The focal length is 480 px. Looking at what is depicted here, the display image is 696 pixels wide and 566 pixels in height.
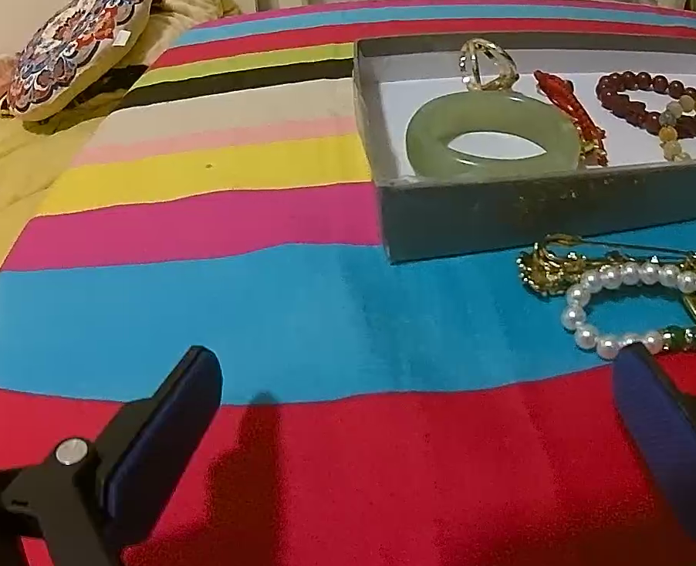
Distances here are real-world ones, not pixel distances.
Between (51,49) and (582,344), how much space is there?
97.7cm

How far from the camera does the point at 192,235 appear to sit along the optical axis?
195 mm

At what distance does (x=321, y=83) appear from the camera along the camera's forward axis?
0.991ft

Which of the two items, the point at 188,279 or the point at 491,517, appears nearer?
the point at 491,517

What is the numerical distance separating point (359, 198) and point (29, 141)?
0.84 metres

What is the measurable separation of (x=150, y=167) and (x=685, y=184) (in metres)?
0.26

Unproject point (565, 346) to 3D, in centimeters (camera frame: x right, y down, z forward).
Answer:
(6.6, 2.1, 13.5)

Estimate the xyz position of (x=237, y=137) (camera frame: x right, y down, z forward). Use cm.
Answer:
(-6.5, -8.0, 25.6)

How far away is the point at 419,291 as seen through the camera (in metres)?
0.16

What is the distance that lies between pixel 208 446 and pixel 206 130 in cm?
20.1

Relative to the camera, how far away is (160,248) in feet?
0.63

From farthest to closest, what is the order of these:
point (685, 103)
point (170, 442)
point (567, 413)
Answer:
point (685, 103) > point (567, 413) > point (170, 442)

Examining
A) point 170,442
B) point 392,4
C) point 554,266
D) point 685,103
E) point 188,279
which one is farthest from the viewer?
point 392,4

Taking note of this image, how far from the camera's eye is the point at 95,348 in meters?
0.15

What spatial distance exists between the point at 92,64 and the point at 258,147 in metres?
0.66

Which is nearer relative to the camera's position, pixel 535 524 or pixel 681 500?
pixel 681 500

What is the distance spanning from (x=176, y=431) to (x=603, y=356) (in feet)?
0.39

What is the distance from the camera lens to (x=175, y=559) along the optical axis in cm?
10.3

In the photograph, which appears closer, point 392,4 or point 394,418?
point 394,418

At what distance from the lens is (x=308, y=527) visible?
108mm

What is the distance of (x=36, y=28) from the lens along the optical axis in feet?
3.29

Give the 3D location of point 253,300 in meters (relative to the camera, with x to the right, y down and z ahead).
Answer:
(-0.033, 0.007, 0.165)

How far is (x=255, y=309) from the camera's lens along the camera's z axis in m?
0.16
